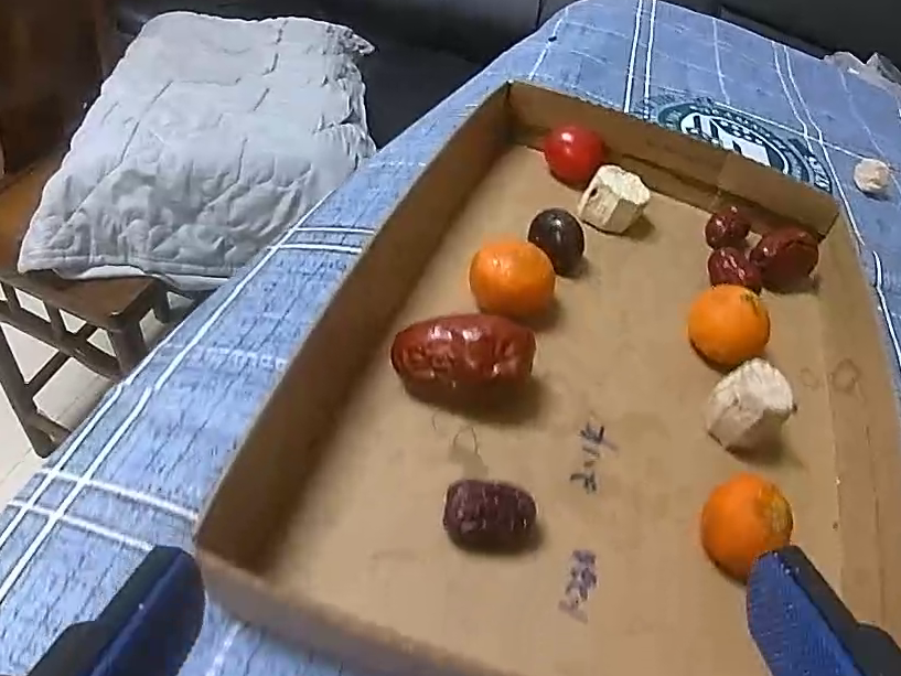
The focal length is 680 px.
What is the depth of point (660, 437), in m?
0.236
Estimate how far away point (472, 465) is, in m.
0.216
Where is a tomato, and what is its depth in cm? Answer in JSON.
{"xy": [571, 147], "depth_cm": 33.3}
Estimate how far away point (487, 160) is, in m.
0.339
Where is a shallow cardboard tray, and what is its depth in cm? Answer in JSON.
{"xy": [320, 540], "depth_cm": 19.1}
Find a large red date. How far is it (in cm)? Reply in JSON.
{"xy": [456, 351], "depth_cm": 21.8}
